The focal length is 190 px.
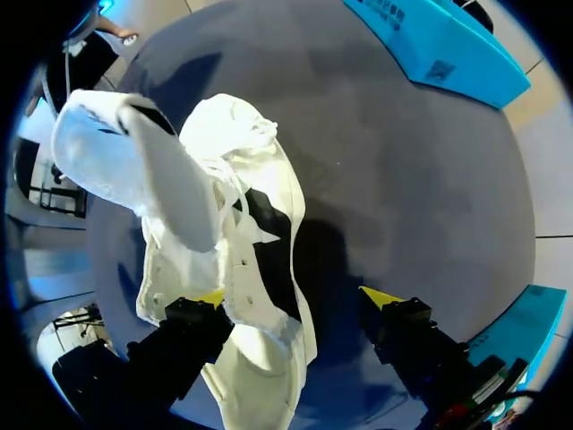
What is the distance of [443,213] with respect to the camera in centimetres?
17.2

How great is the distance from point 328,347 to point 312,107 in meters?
0.267

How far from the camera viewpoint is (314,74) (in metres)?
0.191

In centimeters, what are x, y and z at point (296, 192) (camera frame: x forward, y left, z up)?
(16.6, 0.2, 2.5)

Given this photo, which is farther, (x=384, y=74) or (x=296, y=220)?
(x=384, y=74)

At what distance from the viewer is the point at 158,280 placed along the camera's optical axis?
0.073 metres

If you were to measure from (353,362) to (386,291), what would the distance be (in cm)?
9.4

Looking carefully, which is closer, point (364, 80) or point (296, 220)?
point (296, 220)

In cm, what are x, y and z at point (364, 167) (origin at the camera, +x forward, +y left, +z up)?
(18.0, -6.7, 5.5)

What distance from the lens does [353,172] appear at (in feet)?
0.591

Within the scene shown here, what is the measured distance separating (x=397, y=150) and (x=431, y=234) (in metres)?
0.100

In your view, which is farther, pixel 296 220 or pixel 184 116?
pixel 184 116

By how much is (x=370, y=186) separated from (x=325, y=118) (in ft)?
0.294

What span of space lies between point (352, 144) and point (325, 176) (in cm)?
4.8

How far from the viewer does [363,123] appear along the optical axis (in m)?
0.184

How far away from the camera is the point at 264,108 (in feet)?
0.623

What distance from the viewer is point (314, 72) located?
0.629 ft

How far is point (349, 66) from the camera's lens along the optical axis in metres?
0.191

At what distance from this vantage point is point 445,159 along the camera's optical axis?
17.6 cm

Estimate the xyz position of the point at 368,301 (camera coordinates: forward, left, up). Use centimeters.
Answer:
(9.6, -4.0, -4.6)

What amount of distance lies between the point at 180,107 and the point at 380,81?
28.5 cm
